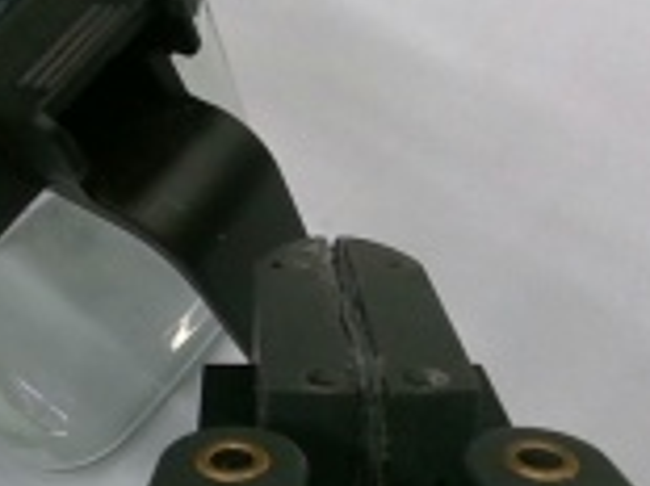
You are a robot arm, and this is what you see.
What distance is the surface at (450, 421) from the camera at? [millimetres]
77 mm
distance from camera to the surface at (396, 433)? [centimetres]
7.6 cm
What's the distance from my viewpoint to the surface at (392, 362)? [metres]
0.081 m
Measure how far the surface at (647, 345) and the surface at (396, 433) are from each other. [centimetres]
10.3 cm
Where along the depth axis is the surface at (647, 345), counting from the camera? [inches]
6.5 in
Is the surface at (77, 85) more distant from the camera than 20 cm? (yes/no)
no
